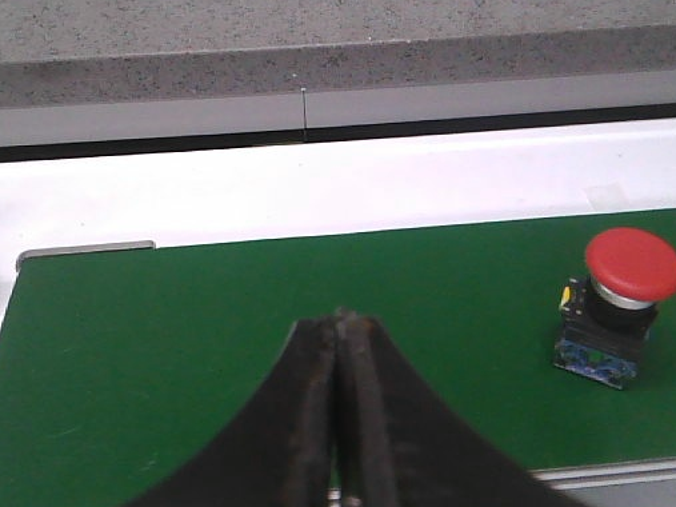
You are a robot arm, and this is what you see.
> Determine whether pixel column 118, row 118 is positioned at a distance of less than 0.4 metres from the camera. (Y/N)
N
> I'm trying to figure out if pixel column 108, row 419 or pixel column 114, row 294 is closer to the camera. Which? Reply in plain English.
pixel column 108, row 419
> is pixel column 12, row 303 more distant from the lens than pixel column 63, row 439
(Y/N)
Y
> Of pixel column 410, row 243 and pixel column 103, row 444, which sits deeper in the scene? Reply in plain English.
It's pixel column 410, row 243.
> how far is pixel column 12, row 303 from pixel column 108, row 419 in real life
Reply in plain English.
Around 0.097 metres, point to point.
